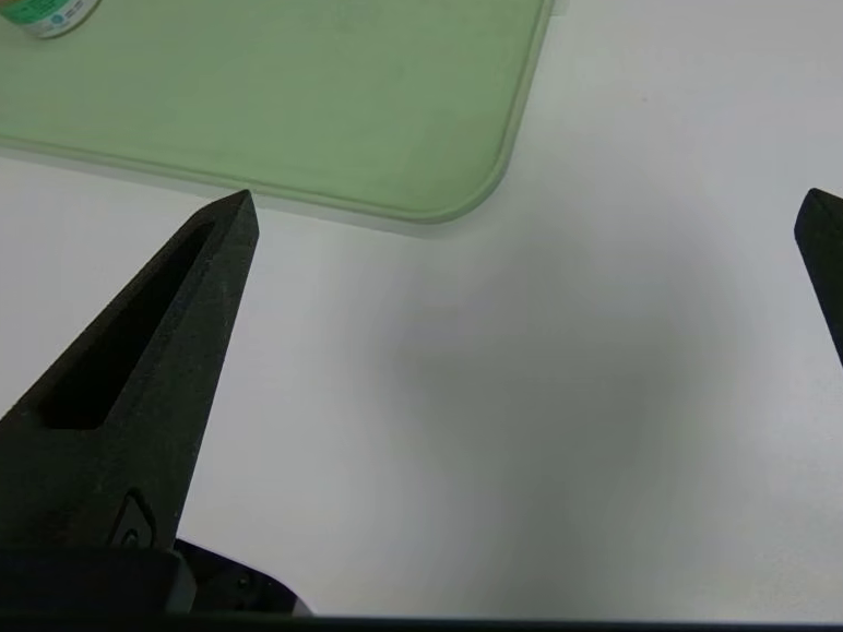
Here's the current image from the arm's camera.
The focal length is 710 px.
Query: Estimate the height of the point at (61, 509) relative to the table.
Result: It's 20.7 cm up.
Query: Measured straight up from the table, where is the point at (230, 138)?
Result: It's 0.0 cm up.
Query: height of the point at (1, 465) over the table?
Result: It's 20.6 cm up.
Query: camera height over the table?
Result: It's 26.3 cm up.
